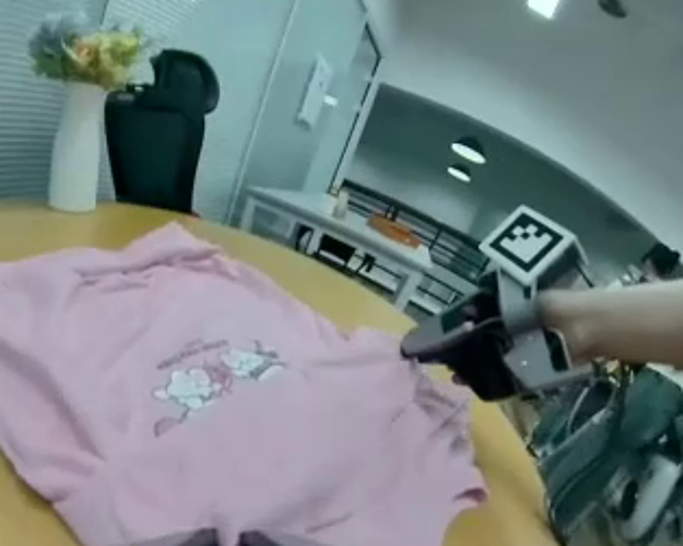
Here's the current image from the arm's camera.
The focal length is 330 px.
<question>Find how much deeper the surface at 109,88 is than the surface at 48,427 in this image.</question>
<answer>36.7 centimeters</answer>
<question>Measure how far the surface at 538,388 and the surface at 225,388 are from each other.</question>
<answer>25.6 centimeters</answer>
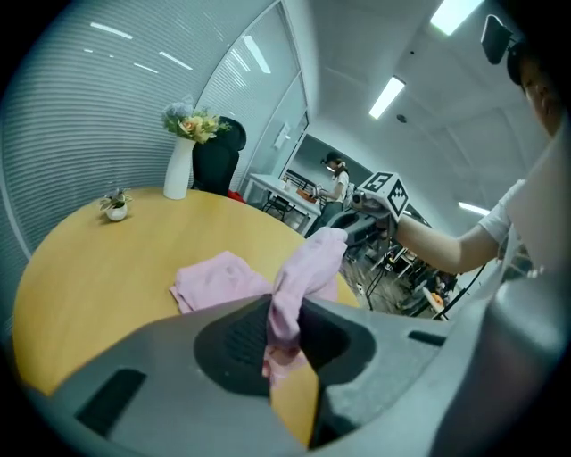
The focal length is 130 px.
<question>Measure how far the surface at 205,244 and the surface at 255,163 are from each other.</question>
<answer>189.8 centimeters</answer>
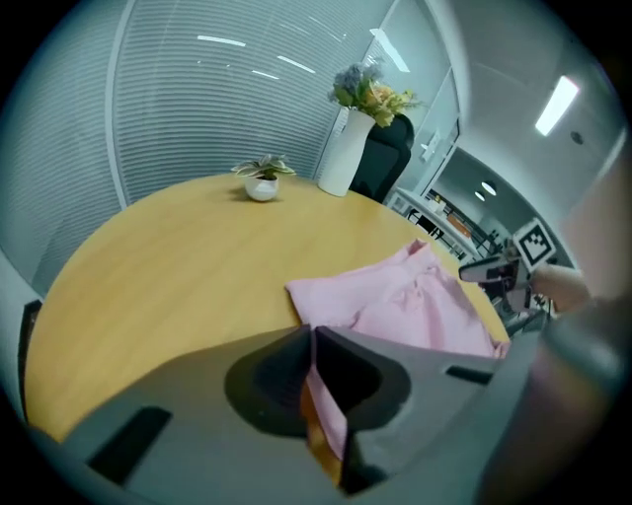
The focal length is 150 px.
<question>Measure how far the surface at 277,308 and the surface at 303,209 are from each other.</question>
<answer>20.6 centimeters</answer>
